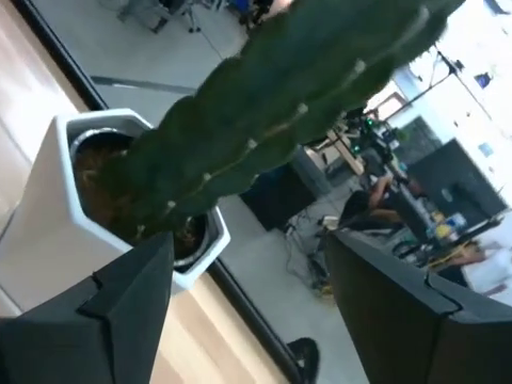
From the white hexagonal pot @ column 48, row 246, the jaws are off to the right as seen in the photo.
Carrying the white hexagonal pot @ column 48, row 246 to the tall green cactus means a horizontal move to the right in the frame.
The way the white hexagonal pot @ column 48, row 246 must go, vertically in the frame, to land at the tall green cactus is up.
